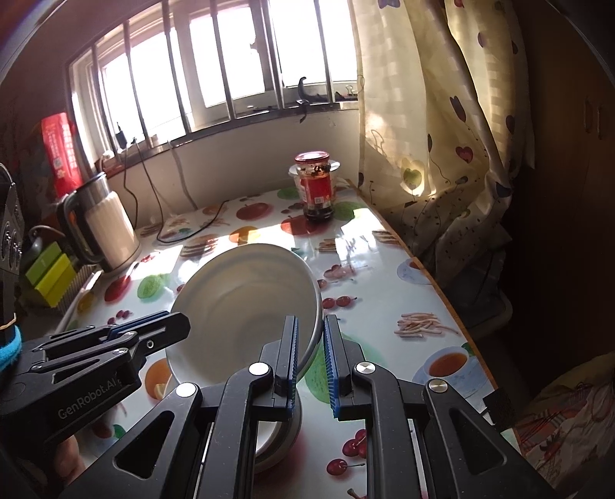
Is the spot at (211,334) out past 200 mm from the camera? nope
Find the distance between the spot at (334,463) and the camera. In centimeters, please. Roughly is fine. about 16 cm
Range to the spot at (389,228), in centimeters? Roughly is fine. about 43 cm
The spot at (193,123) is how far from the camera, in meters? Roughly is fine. about 0.57 m
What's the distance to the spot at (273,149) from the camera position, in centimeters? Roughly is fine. about 61 cm
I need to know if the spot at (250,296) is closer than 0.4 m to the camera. yep
